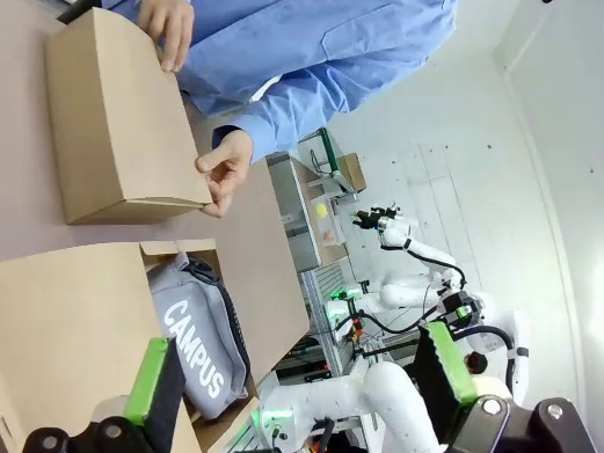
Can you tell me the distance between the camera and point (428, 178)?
337.3 centimetres

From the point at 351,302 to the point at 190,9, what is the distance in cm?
177.8

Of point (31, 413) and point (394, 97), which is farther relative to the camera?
point (394, 97)

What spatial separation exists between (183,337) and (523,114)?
143.49 inches

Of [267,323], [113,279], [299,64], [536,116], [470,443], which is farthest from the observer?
[536,116]

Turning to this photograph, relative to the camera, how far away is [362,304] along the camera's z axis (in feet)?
7.08

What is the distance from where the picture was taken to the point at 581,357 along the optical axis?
3.03 m

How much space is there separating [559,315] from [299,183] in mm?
2680

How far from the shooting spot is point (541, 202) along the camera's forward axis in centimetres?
319.5

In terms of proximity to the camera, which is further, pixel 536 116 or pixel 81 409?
pixel 536 116

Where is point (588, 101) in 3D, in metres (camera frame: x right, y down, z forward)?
(1.955, -0.848, 2.305)

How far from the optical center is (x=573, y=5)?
6.781 feet

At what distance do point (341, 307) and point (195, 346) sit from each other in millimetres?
1675

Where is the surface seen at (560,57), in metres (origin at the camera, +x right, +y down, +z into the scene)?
(1.866, -1.207, 2.447)

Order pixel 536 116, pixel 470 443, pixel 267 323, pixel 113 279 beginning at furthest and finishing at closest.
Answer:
pixel 536 116 > pixel 267 323 > pixel 113 279 > pixel 470 443

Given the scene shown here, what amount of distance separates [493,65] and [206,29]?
342.5cm

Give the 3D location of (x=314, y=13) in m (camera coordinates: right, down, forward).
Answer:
(0.024, -0.348, 0.627)

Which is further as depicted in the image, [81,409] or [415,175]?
[415,175]

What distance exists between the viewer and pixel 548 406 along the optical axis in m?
0.09

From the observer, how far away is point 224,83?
74.5cm

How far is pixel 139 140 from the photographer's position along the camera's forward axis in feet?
1.43

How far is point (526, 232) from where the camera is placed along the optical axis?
3214 millimetres

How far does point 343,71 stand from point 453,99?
3001 millimetres
